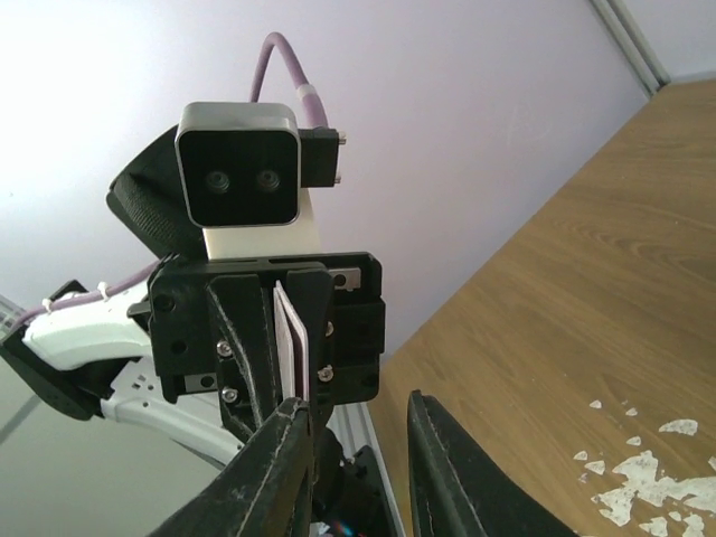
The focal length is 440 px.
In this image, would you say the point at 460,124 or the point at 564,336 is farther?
the point at 460,124

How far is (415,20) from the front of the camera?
26.00 inches

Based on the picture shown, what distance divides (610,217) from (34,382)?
696 mm

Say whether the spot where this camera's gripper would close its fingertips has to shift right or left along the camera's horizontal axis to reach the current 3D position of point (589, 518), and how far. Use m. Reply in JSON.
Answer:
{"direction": "right", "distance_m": 0.184}

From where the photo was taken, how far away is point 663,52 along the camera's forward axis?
686 mm

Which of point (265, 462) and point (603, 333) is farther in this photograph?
point (603, 333)

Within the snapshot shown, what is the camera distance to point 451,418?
3.07 inches

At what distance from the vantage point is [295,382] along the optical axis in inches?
5.32

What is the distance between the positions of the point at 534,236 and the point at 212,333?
612mm

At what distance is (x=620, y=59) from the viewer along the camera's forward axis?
0.724 meters

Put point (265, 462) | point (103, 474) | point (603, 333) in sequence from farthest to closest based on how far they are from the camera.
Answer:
point (103, 474)
point (603, 333)
point (265, 462)

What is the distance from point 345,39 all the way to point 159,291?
1.979 ft

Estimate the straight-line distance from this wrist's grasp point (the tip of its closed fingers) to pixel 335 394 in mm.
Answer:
98

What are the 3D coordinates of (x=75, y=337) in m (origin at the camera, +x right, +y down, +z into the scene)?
(-0.254, 0.060, 0.388)

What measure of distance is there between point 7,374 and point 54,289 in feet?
0.703

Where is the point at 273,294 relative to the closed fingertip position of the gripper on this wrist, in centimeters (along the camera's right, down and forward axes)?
(-3.4, -2.3, 7.5)

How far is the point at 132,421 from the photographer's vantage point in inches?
18.10

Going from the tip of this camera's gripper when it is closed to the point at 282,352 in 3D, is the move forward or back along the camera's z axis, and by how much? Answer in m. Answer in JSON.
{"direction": "forward", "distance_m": 0.048}

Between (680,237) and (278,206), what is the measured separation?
486 mm

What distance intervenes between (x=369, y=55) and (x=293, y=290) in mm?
603

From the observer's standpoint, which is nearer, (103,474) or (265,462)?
(265,462)

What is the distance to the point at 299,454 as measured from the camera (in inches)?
3.00

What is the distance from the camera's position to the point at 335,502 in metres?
0.479

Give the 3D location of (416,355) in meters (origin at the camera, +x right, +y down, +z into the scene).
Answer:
(0.091, 0.136, 0.704)

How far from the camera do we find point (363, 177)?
2.351 feet

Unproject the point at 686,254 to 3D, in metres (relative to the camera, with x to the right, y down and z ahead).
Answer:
(0.340, -0.016, 0.451)

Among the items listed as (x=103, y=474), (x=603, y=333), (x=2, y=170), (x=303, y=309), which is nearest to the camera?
(x=303, y=309)
